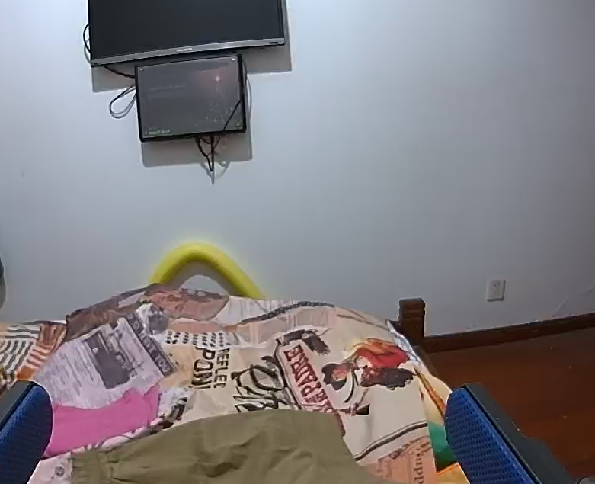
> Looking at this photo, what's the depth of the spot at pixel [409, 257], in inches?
73.4 inches.
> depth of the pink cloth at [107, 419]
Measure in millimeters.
670 millimeters.
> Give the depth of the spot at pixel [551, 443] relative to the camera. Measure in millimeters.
1261 millimeters.
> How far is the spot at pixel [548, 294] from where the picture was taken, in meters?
1.964 meters.
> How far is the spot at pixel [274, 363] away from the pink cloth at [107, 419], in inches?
12.2 inches.
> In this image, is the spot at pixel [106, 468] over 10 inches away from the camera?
Yes.
